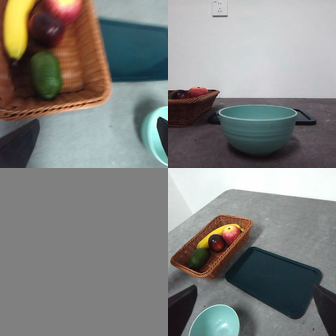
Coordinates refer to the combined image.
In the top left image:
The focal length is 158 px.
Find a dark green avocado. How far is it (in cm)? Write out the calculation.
Position in the image: (47, 74)
Edges: (42, 50), (49, 99)
Size in pixels = sqrt((49 - 42)^2 + (99 - 50)^2) = 49 px
Physical size ≈ 8.6 cm
Depth = focal length * physical size / size in pixels = 158 * 8.6 / 49 = 27.7 cm
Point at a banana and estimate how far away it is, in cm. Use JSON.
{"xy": [15, 26], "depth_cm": 26.7}
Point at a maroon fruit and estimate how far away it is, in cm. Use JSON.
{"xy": [47, 28], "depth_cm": 26.8}
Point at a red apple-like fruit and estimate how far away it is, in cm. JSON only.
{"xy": [62, 7], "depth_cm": 28.4}
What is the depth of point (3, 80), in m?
0.258
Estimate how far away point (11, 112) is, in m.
0.223
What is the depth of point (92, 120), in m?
0.333
